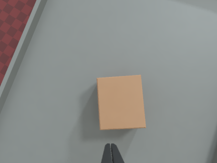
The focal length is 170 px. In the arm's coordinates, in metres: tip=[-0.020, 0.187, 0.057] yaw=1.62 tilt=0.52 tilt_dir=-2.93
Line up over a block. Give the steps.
Block: pixel (121, 103)
Going straight down, the gripper lands at: (110, 127)
Gap right in the image ≈ 0.009 m
Gap up in the image ≈ 0.025 m
Image right, in the arm's axes = (cos(yaw), sin(yaw)) = (cos(1.62), sin(1.62)) = (-0.049, 0.999)
Image up, in the arm's axes = (-sin(yaw), cos(yaw)) = (-0.999, -0.049)
Move = gap right · image right + gap up · image up = 0.009 · (-0.049, 0.999) + 0.025 · (-0.999, -0.049) = (-0.025, 0.008) m
Goal = tip + move = (-0.020, 0.187) + (-0.025, 0.008) = (-0.045, 0.195) m
Length of the move = √((-0.025)² + 0.008²) = 0.026 m
Lined up before the move (within 0.02 m)? 0.026 ≥ 0.02, so no
